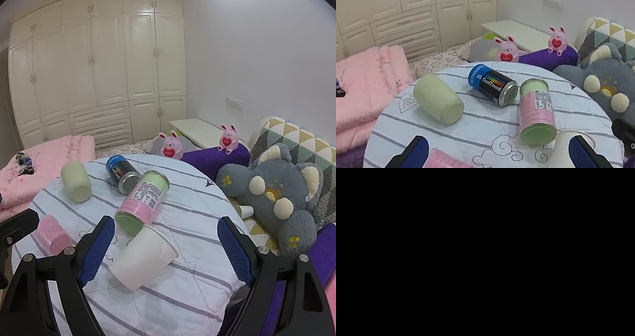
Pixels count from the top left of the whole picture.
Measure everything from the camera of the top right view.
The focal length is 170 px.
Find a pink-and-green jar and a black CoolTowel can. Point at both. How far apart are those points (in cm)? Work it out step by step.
Pink-and-green jar: pixel (537, 111), depth ≈ 28.0 cm
Black CoolTowel can: pixel (493, 83), depth ≈ 36.1 cm
Gap across the image ≈ 9.0 cm
Depth gap = 36.1 − 28.0 = 8.1 cm
Total distance = √(gap across the image² + depth gap²) = √(9.0² + 8.1²) = 12.1 cm
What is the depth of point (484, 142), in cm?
30.3
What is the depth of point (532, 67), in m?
0.515
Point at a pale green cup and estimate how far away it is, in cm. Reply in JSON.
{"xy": [438, 100], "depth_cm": 31.2}
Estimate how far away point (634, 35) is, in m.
0.700
